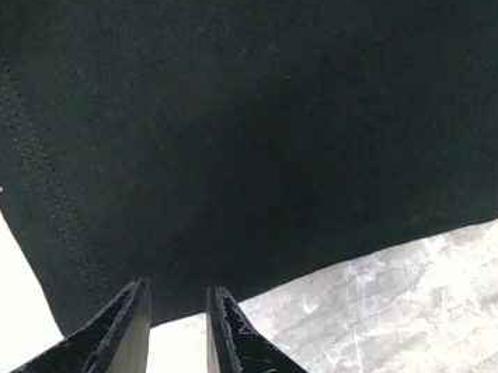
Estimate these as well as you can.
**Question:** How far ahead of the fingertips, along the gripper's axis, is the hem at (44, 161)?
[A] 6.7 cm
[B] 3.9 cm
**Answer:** [B] 3.9 cm

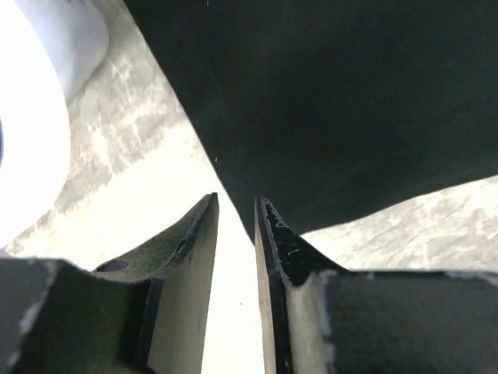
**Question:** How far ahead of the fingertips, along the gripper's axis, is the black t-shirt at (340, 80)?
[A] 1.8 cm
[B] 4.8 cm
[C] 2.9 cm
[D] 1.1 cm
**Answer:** [B] 4.8 cm

